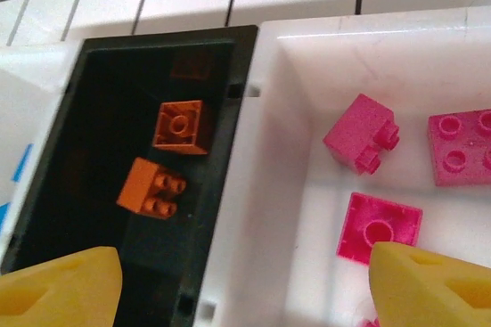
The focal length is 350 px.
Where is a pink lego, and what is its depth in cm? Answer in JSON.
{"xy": [471, 143], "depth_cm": 15.9}
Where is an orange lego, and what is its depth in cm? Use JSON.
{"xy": [151, 187], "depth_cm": 21.6}
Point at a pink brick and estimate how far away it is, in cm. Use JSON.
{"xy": [374, 219], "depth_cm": 16.5}
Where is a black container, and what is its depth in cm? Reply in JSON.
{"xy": [121, 81], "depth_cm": 23.3}
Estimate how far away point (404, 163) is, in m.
0.187
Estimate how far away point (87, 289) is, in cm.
7.5
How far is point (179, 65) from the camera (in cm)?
20.1
